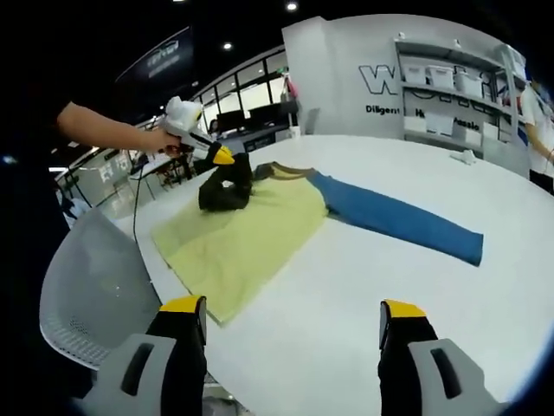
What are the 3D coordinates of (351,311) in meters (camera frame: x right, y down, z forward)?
(0.067, 0.099, 0.165)

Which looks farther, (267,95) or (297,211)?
(267,95)

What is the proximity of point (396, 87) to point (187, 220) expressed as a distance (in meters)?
2.788

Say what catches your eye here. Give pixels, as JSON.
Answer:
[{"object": "grey chair", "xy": [86, 286]}]

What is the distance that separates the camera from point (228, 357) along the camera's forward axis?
0.136 metres

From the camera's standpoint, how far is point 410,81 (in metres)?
1.207

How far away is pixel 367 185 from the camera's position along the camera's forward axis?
0.403 metres

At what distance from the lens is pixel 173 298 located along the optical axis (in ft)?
0.673

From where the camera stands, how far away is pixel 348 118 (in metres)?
2.342

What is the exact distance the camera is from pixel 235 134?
2490mm

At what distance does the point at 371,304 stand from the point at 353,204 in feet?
0.685

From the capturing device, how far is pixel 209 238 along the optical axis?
31.4cm

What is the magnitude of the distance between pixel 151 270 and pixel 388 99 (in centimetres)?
287.4

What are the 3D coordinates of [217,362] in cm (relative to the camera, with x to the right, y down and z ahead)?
(-7.0, 14.6, 13.0)

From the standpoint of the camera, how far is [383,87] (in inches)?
71.21

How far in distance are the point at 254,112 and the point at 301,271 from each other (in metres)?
4.154

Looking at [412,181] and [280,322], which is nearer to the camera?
[280,322]

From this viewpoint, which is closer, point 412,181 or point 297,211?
point 297,211
